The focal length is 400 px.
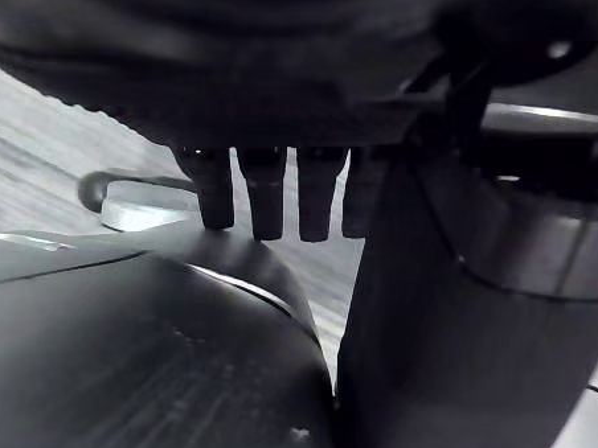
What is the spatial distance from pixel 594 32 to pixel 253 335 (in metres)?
0.07

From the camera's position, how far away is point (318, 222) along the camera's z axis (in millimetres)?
158

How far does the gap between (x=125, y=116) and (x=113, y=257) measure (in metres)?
0.03

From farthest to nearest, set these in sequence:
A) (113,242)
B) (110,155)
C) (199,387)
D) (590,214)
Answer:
(110,155) → (113,242) → (199,387) → (590,214)

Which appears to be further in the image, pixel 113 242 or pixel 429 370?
pixel 113 242

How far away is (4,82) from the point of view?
0.62 meters

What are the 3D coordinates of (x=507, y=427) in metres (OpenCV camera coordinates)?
(0.028, 0.027, 0.050)

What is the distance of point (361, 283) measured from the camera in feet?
0.19

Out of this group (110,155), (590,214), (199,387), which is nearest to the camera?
(590,214)

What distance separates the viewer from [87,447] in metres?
0.04

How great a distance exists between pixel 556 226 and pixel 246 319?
0.191 ft

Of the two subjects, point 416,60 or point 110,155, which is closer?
point 416,60

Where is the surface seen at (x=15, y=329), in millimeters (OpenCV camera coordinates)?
(-40, 15, 56)

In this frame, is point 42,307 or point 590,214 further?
point 42,307

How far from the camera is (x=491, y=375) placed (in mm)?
46

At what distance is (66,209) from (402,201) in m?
0.68

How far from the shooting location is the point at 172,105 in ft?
0.18

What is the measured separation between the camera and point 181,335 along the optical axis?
0.07m

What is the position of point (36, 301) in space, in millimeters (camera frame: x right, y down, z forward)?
(-40, 12, 61)

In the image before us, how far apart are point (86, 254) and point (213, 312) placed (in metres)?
0.03

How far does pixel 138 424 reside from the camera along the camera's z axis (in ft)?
0.16

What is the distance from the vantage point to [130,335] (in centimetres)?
6.2

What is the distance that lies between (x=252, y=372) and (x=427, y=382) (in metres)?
0.03
